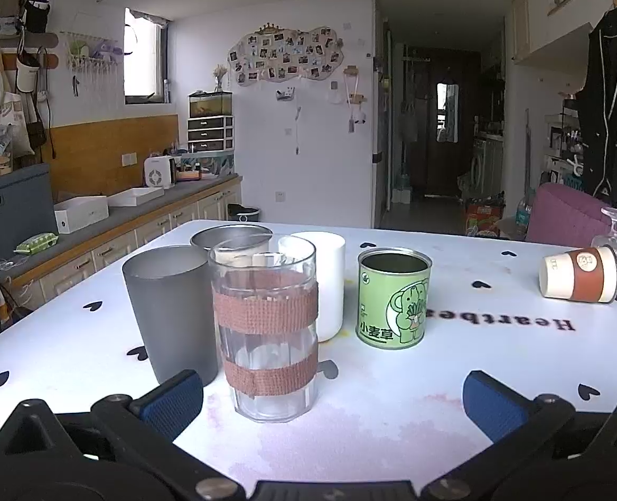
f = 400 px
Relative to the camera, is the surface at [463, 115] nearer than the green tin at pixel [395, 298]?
nope
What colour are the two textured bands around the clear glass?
The bands are a dusty pinkish brown.
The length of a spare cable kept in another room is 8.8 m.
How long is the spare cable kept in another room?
8.8 m
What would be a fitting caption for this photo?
Cups and a tin gathered on a tabletop in front of a gripper.
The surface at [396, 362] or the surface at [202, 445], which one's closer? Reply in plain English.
That would be the surface at [202, 445].
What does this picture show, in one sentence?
A robot gripper faces a white table holding several cups and a tin, with a long counter, a photo display on the wall and a hallway behind.
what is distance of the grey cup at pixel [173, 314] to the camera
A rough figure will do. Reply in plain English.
0.3 m.
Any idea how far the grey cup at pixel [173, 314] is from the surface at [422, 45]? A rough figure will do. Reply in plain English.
They're about 4.5 m apart.
